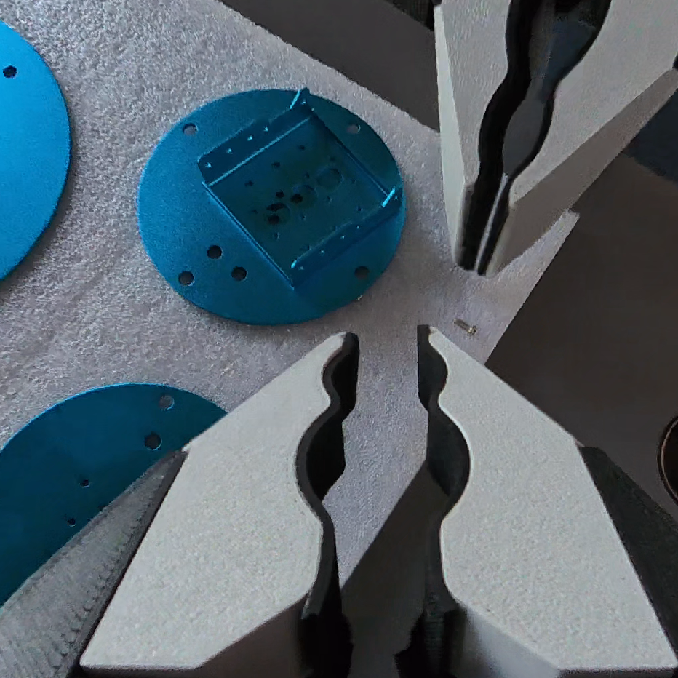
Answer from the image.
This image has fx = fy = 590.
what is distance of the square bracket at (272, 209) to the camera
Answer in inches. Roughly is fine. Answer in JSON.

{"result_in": 7}

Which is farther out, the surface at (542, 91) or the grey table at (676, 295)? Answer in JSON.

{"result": "surface at (542, 91)"}

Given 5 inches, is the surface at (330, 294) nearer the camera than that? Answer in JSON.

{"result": false}

